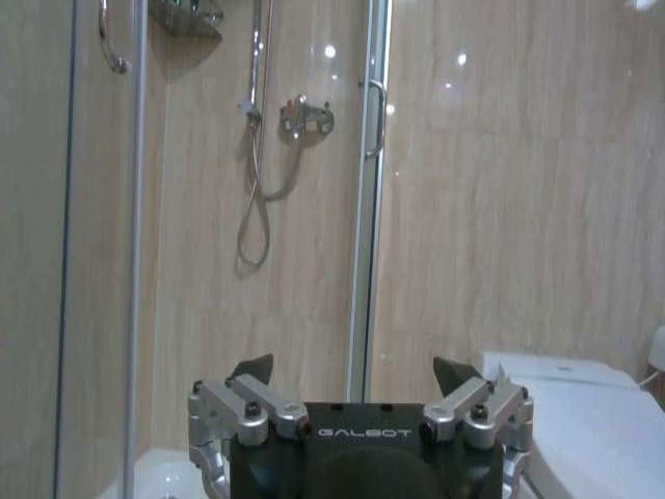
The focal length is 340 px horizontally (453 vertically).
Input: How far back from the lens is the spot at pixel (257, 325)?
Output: 129 centimeters
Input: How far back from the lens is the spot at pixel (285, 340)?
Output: 128 centimeters
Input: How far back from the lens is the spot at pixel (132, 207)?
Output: 64 centimeters
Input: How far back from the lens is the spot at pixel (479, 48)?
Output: 130 centimeters
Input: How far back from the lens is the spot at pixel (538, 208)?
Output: 127 centimeters
